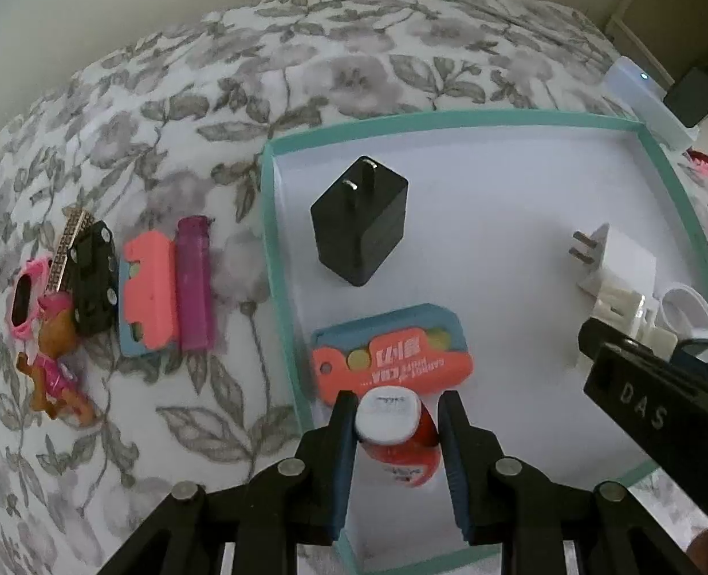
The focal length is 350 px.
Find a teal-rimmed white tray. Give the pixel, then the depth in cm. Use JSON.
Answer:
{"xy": [276, 239], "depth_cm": 17.4}

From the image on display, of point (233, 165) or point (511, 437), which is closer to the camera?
point (511, 437)

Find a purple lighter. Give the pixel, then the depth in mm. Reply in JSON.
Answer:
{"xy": [193, 285], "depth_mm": 184}

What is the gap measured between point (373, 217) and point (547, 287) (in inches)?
4.49

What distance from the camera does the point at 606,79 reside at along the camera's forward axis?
0.246 metres

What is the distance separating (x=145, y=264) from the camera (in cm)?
17.7

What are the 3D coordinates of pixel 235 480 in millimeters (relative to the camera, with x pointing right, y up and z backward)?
(-66, -100, -158)

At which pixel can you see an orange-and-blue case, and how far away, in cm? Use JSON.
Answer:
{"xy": [396, 357], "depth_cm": 15.1}

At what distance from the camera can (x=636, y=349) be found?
0.085 m

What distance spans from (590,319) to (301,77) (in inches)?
10.13

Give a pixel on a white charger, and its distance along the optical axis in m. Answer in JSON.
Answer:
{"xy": [617, 262], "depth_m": 0.156}

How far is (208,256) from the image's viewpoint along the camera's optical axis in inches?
7.69

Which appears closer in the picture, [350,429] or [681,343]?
[350,429]

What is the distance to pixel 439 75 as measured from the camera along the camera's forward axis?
0.236 meters

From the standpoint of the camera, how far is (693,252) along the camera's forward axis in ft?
0.568

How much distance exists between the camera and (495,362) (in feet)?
0.557

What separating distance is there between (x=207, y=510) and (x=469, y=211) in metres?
0.194

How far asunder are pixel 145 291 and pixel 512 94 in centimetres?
29.5

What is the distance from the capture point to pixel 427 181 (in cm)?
20.5

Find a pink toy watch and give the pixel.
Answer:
(24, 302)

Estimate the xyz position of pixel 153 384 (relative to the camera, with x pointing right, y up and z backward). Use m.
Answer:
(-0.118, -0.053, -0.176)

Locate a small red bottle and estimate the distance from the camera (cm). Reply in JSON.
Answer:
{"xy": [410, 457], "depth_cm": 10.2}

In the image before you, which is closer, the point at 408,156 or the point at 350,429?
the point at 350,429
